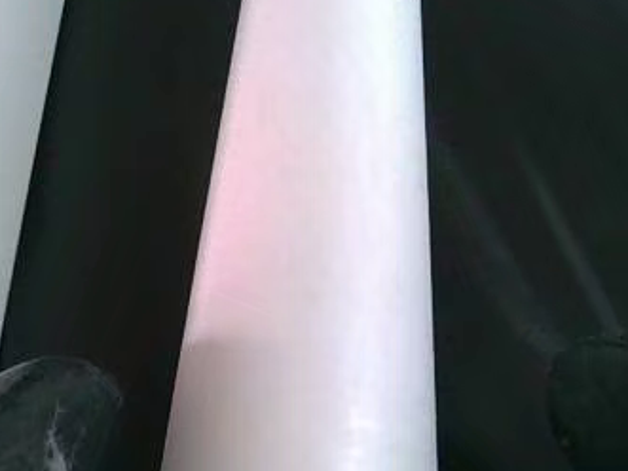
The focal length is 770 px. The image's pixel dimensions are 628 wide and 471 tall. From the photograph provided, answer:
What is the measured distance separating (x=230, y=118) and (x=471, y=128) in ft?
0.163

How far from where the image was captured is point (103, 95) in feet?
0.547

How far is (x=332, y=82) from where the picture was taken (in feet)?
0.407

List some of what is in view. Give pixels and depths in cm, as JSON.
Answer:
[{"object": "leg", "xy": [319, 247], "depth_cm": 10.4}]

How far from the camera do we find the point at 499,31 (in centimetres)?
16.0

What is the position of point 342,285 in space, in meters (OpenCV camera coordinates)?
(0.004, 0.007, 0.100)

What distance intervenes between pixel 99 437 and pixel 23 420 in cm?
2.0

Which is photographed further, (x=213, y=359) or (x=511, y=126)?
(x=511, y=126)

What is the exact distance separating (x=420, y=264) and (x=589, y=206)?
0.135ft

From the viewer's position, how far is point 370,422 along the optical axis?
0.302ft

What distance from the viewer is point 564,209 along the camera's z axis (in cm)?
13.7

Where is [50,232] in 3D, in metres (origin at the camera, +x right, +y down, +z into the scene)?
(-0.052, -0.001, 0.148)

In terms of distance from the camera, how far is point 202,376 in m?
0.099

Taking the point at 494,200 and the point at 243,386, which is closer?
the point at 243,386

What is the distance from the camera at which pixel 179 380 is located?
0.341ft

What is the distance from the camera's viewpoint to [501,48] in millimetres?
158

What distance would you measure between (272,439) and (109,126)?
94mm
